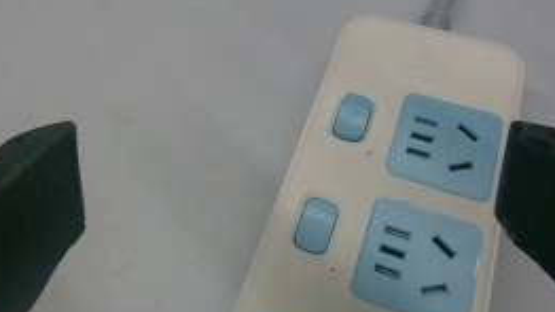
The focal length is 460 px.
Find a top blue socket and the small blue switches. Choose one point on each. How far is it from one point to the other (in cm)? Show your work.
Top blue socket: pixel (452, 132), depth ≈ 15.9 cm
Small blue switches: pixel (352, 117), depth ≈ 16.6 cm
Difference in the image plane ≈ 3.4 cm
Depth difference = 16.6 − 15.9 = 0.7 cm
Total distance = √(difference in the image plane² + depth difference²) = √(3.4² + 0.7²) = 3.5 cm
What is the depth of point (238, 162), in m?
0.197
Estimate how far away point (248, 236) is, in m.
0.180
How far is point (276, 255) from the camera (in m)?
0.147
